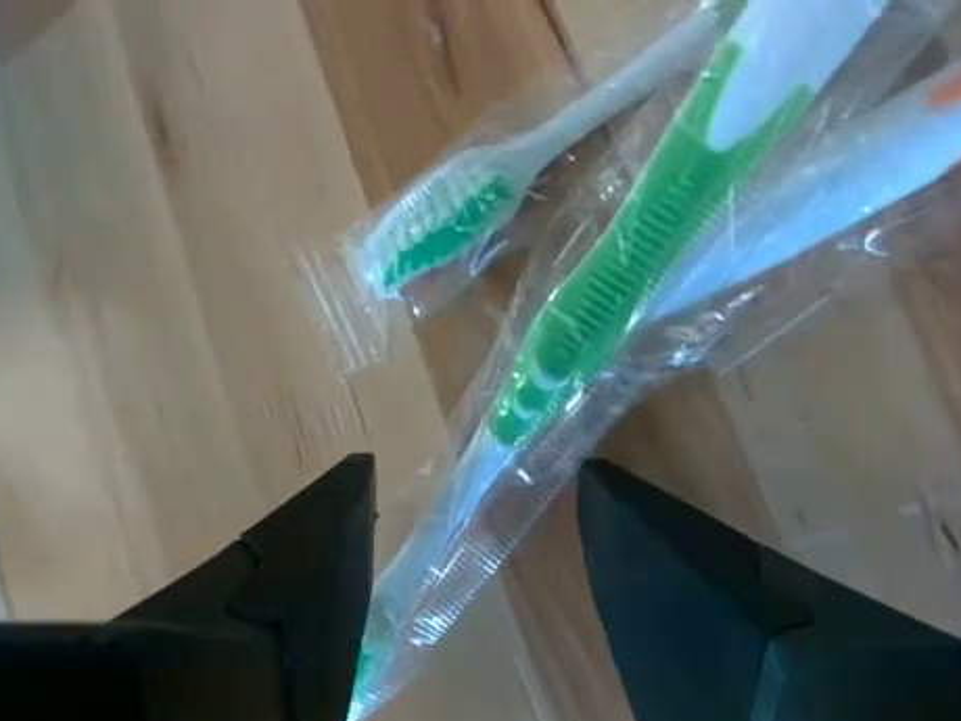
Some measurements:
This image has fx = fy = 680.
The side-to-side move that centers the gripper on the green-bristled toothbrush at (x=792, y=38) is 38 mm right.
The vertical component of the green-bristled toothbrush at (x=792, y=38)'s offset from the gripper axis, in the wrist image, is 67 mm up.
